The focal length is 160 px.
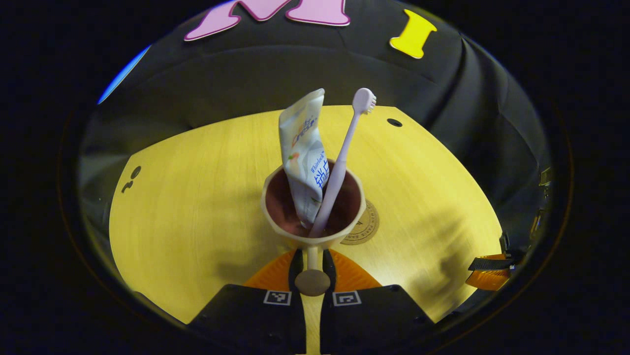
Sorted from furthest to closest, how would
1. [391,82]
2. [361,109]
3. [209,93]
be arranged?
[391,82]
[209,93]
[361,109]

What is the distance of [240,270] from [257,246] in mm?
50

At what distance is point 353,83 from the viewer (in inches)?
14.72

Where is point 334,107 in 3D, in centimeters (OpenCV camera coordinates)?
(6.6, -27.0, 45.2)

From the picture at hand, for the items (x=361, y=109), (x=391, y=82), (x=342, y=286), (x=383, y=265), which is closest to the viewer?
(x=342, y=286)

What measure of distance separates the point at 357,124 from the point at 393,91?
249 millimetres

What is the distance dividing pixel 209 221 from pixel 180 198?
0.316 feet

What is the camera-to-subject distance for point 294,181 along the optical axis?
104 millimetres

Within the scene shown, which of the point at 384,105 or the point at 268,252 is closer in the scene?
the point at 268,252

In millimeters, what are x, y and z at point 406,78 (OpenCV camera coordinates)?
(315, -403, 355)

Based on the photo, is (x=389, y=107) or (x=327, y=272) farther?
(x=389, y=107)

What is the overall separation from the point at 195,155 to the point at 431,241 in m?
0.535

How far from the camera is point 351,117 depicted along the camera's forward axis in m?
0.420

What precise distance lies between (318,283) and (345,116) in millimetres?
457

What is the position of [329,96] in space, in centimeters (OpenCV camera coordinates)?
(4.6, -29.4, 41.2)

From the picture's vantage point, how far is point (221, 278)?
0.502ft

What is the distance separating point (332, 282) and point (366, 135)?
374mm

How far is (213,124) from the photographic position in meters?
0.373

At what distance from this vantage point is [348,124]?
391 millimetres

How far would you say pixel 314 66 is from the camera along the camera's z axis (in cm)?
29.1

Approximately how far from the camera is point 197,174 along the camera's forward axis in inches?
10.28

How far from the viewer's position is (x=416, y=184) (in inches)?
11.03

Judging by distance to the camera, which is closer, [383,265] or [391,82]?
[383,265]
